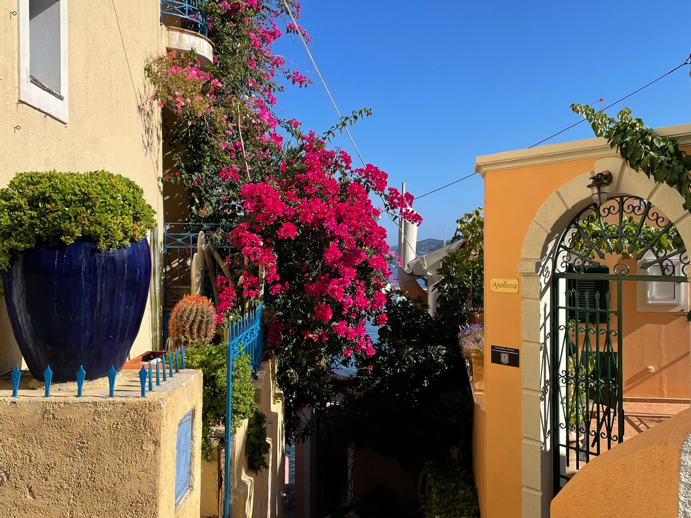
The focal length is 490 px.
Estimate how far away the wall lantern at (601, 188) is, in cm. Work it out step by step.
Edges: (607, 170), (597, 206)
Real size ≈ 35.1 cm
Apparent size = √((607 − 597)² + (206 − 170)²) = 37 px
Depth = focal length × real size ÷ apparent size = 490 × 35.1 ÷ 37 = 464.8 cm
